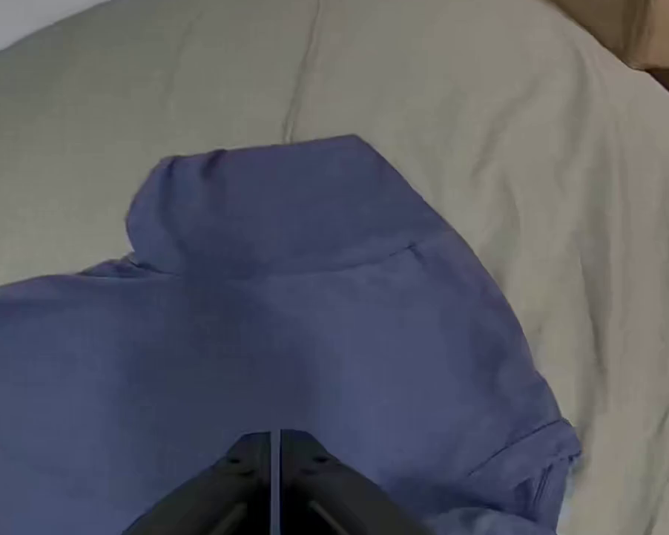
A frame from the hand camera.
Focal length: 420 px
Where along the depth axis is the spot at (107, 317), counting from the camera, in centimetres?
Along the camera's viewing axis, the spot at (107, 317) is 25.7 cm out.
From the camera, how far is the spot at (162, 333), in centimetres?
The distance from the camera to the spot at (162, 333) is 24.8 cm.
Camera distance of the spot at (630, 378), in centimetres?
Relative to the camera, the spot at (630, 378) sits at a depth of 20.9 cm.
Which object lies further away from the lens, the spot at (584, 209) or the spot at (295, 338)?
Out of the spot at (584, 209) and the spot at (295, 338), the one further from the camera is the spot at (584, 209).
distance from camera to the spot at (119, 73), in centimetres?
The distance between the lens and the spot at (119, 73) is 46.4 cm.
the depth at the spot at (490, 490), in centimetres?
The spot at (490, 490) appears at a camera distance of 18.8 cm.
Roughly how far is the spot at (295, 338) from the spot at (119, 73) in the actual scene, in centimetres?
The real-world distance between the spot at (295, 338) and the spot at (119, 73) is approximately 45.1 cm.
